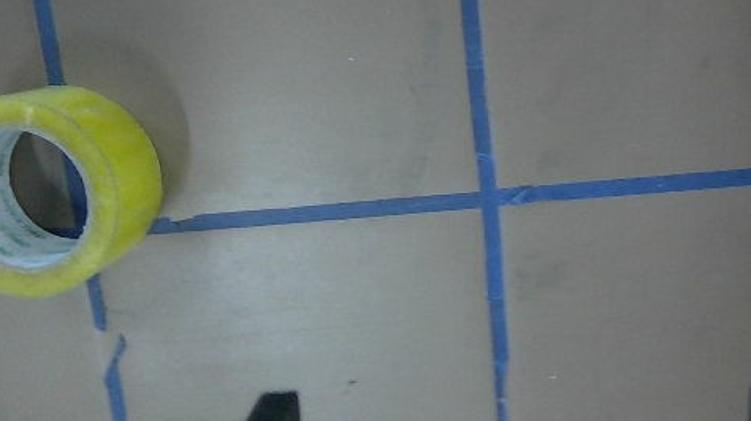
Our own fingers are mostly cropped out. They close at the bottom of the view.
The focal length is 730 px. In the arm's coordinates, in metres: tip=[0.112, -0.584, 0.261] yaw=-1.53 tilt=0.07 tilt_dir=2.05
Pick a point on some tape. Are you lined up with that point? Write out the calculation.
Tape: pixel (7, 252)
Going straight down, the gripper lands at: (519, 182)
Gap right in the picture ≈ -0.286 m
Gap up in the picture ≈ -0.031 m
Picture right, in the arm's axes = (cos(yaw), sin(yaw)) = (cos(-1.53), sin(-1.53)) = (0.041, -0.999)
Picture up, in the arm's axes = (-sin(yaw), cos(yaw)) = (0.999, 0.041)
Move = gap right * picture right + gap up * picture up = -0.286 * (0.041, -0.999) + (-0.031) * (0.999, 0.041) = (-0.043, 0.284) m
Goal = tip + move = (0.112, -0.584) + (-0.043, 0.284) = (0.069, -0.300) m
Length of the move = sqrt((-0.043)^2 + 0.284^2) = 0.287 m
Lined up (within 0.02 m)? 0.287 >= 0.02, so no
